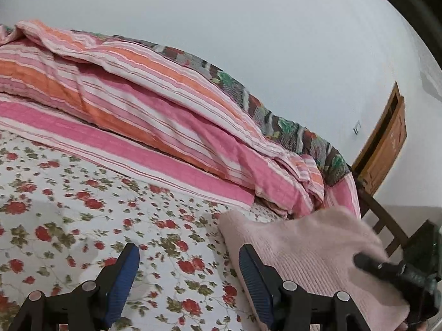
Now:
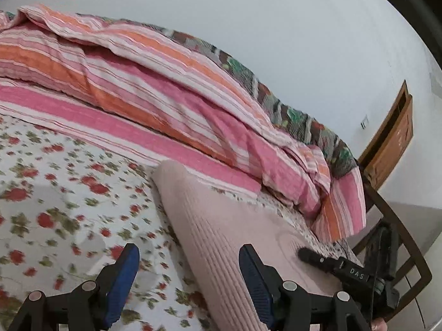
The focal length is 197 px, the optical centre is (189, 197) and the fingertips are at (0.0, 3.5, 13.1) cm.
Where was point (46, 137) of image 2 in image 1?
[43, 153]
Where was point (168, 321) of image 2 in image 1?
[159, 328]
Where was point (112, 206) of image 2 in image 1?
[106, 221]
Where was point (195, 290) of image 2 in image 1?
[187, 298]
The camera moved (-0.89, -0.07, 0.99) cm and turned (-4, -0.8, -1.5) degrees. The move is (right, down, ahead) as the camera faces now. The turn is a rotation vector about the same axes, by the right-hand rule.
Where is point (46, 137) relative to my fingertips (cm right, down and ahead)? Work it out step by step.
Same point in image 1: (43, 153)
Lens distortion: too large to triangulate
Depth ≈ 22.6 cm
Right of the camera ≈ -21.4 cm
Down from the camera ≈ -9.0 cm
From the fingertips = (right, down, depth) - fingertips = (-21.4, -9.0, 22.6) - (0.0, 3.5, 13.1) = (-21.4, -12.5, 9.5) cm
Between the fingers? no
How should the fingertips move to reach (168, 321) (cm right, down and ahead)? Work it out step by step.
Same point in image 1: (159, 328)
Lens distortion: too large to triangulate
Depth ≈ 13.8 cm
Right of the camera ≈ -1.7 cm
Down from the camera ≈ 10.2 cm
From the fingertips = (right, down, depth) - fingertips = (-1.7, 10.2, 13.8) - (0.0, 3.5, 13.1) = (-1.7, 6.7, 0.7) cm
Between the fingers? no
